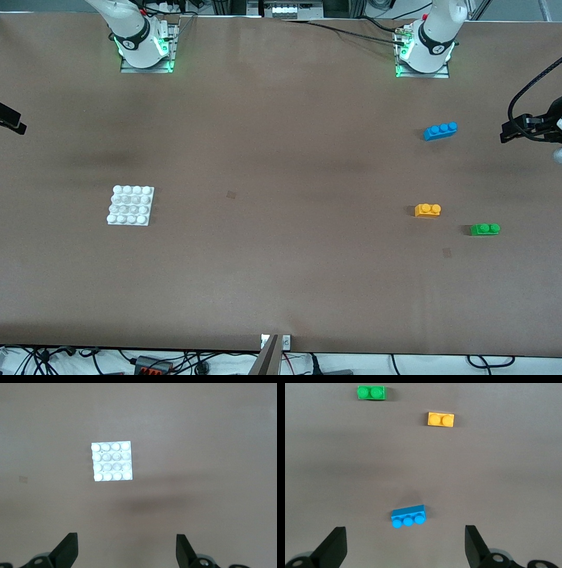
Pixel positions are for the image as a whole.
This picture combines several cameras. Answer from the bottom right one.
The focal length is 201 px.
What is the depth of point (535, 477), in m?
0.566
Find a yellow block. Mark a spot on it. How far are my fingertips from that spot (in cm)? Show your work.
Where the fingertips would meet: pixel (406, 529), depth ≈ 16.4 cm
Yellow block: pixel (441, 419), depth ≈ 49.3 cm
Forward = object depth − fingertip depth = 49.3 − 16.4 = 32.9 cm
Right of the fingertips ≈ 6.4 cm
Down from the fingertips ≈ -14.5 cm
Distance = √(forward² + right² + down²) = √(32.9² + 6.4² + (-14.5)²) = 36.5 cm
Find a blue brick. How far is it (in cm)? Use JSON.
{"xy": [408, 517], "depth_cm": 54.9}
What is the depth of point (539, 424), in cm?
52.9
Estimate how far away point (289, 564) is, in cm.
10.3
